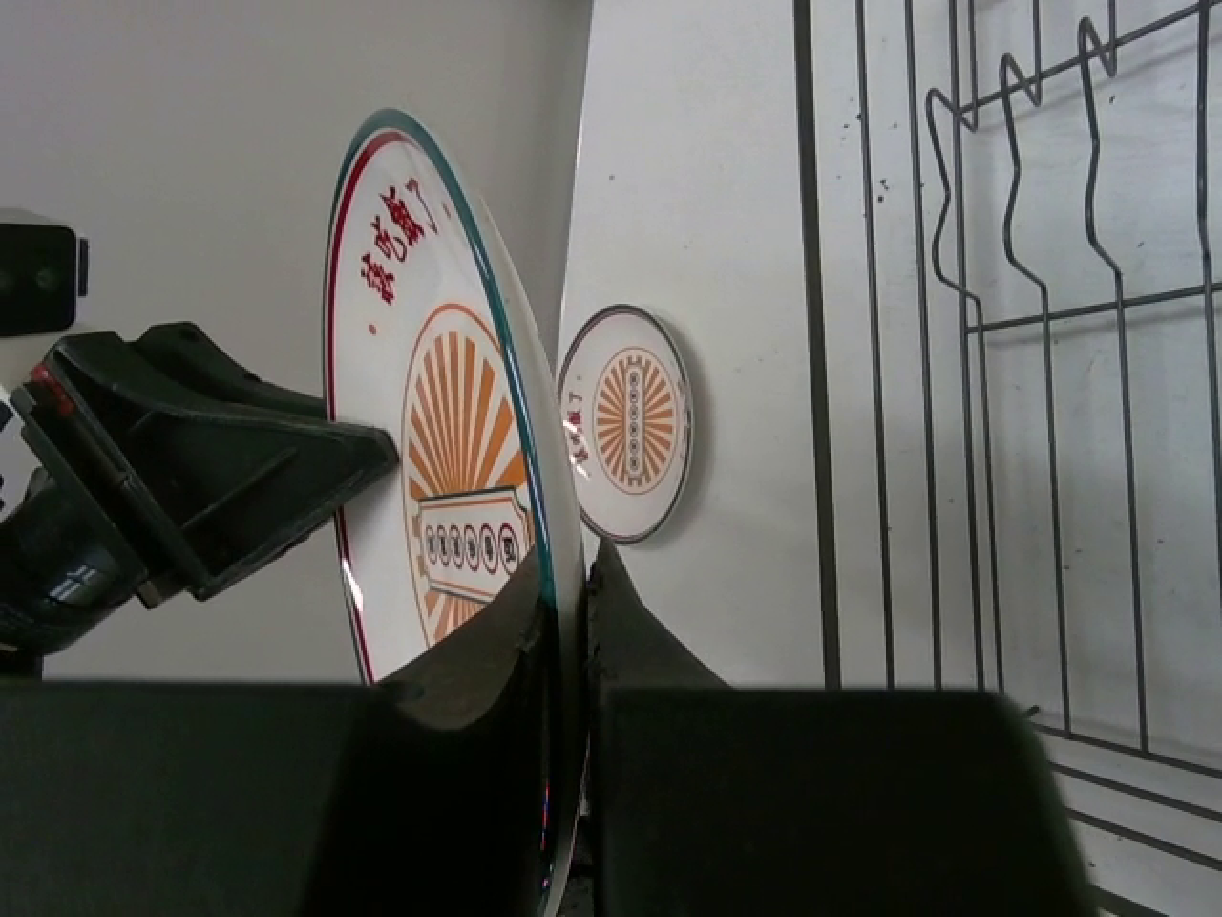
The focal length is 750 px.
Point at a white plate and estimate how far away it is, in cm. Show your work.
Pixel: (625, 392)
Edge pixels: (612, 306), (645, 537)
Apparent size = √((645 − 612)² + (537 − 306)²) = 233 px
Physical size ≈ 20.3 cm
Depth = focal length × physical size ÷ apparent size = 750 × 20.3 ÷ 233 = 65.3 cm
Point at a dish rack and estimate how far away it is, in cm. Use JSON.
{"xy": [1012, 214], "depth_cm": 37.0}
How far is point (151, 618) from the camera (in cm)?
66.6
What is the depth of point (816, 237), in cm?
47.1
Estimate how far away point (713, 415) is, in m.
0.56
